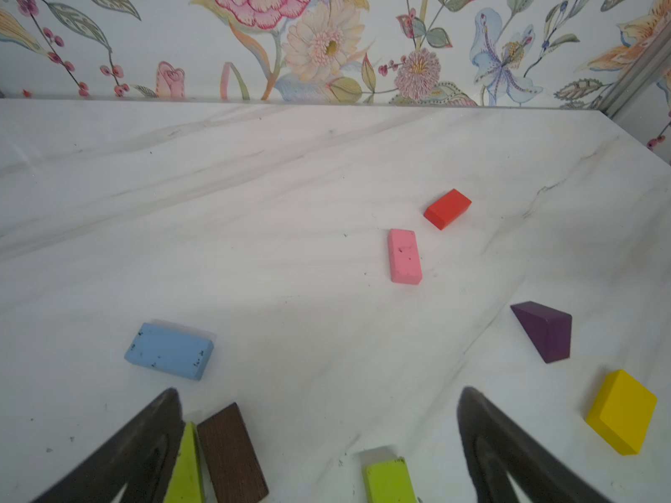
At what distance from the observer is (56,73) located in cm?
42.5

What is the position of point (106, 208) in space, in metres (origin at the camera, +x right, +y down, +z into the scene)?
(-0.265, -0.046, 0.310)

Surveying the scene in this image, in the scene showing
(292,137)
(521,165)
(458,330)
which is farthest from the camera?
(521,165)

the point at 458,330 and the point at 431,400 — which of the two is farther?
the point at 458,330

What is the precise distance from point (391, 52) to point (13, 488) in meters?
0.665

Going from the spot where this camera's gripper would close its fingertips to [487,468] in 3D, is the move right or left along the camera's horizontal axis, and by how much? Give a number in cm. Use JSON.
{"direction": "right", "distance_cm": 4.9}

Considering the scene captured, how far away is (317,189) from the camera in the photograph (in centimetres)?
37.5

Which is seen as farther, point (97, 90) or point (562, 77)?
point (562, 77)

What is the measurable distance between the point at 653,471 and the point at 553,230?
0.243 m

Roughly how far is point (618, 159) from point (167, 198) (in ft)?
2.399

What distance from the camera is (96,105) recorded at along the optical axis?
41.4cm

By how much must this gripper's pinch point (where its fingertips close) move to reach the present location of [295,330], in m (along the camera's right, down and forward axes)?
(-0.033, 0.020, 0.170)

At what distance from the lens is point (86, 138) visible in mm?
371

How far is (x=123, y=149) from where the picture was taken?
36.8 cm

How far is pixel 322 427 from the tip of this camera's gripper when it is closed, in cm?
15.4

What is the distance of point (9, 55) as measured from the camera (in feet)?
1.298

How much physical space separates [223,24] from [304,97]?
0.551 feet

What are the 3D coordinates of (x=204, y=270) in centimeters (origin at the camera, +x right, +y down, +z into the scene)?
(-13.6, 1.8, 28.5)

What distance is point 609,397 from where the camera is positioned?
258mm

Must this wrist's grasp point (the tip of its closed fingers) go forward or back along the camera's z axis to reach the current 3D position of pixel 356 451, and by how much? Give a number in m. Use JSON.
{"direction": "forward", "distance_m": 0.125}

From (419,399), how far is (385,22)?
532 mm

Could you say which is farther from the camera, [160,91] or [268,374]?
[160,91]

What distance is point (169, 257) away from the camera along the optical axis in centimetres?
28.7

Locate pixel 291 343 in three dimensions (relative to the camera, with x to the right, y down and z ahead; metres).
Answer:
(-0.041, 0.078, 0.258)

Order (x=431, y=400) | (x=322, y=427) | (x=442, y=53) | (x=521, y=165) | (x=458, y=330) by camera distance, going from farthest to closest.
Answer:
(x=442, y=53) → (x=521, y=165) → (x=458, y=330) → (x=431, y=400) → (x=322, y=427)

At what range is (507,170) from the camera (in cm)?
45.7

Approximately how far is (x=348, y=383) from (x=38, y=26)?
622 millimetres
